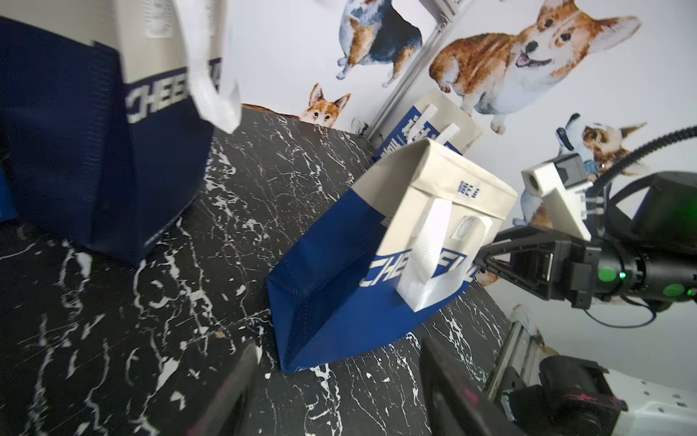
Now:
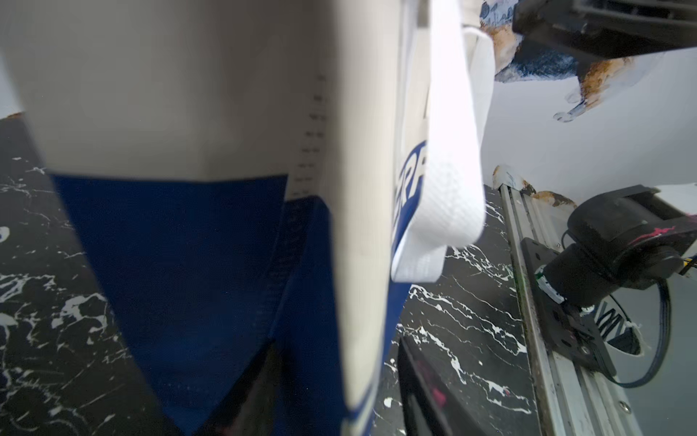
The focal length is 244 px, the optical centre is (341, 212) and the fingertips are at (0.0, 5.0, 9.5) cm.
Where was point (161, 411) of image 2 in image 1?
[266, 282]
